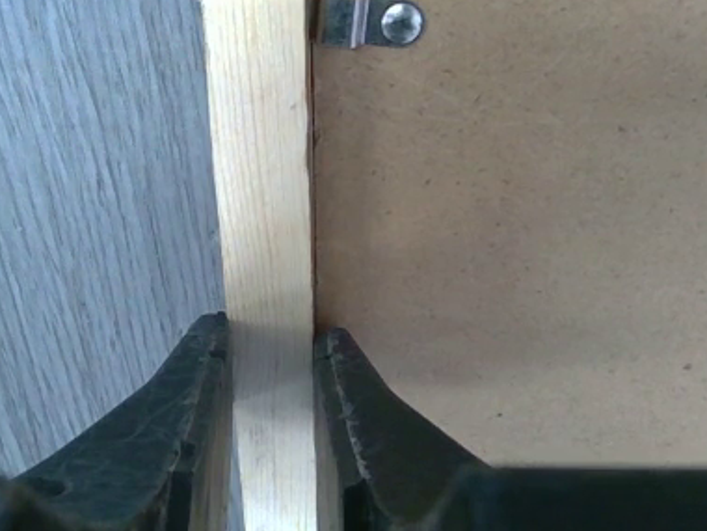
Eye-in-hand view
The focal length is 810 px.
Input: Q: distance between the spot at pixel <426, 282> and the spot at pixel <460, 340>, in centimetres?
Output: About 1.4 centimetres.
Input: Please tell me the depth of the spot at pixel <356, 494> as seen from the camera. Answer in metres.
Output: About 0.072 metres.
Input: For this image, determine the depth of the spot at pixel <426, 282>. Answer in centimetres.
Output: About 14.6 centimetres.
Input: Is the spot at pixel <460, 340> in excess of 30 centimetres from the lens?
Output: No.
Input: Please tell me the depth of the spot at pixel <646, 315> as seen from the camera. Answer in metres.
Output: About 0.149 metres.
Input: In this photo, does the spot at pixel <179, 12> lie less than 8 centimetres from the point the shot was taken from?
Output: No.
